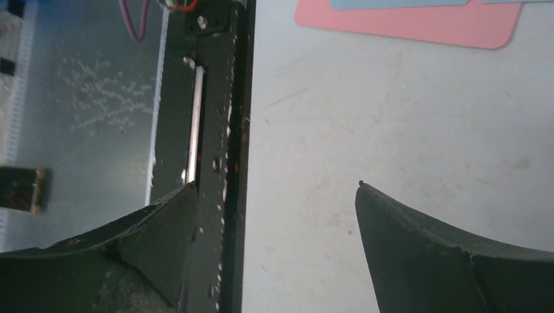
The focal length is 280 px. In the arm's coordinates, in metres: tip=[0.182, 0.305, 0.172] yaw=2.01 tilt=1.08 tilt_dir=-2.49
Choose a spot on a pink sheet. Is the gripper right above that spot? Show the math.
Pink sheet: pixel (475, 24)
Spot straight below the gripper: (332, 193)
Offset right in the picture ~ 0.142 m
Offset up in the picture ~ 0.157 m
Picture right, in the arm's axes = (cos(yaw), sin(yaw)) = (cos(2.01), sin(2.01)) = (-0.425, 0.905)
Picture up, in the arm's axes = (-sin(yaw), cos(yaw)) = (-0.905, -0.425)
Move = offset right * picture right + offset up * picture up = 0.142 * (-0.425, 0.905) + 0.157 * (-0.905, -0.425) = (-0.202, 0.062) m
Target = tip + move = (0.182, 0.305) + (-0.202, 0.062) = (-0.020, 0.367) m
Distance to move = sqrt((-0.202)**2 + 0.062**2) = 0.211 m
Lined up (within 0.02 m)? 0.211 >= 0.02, so no
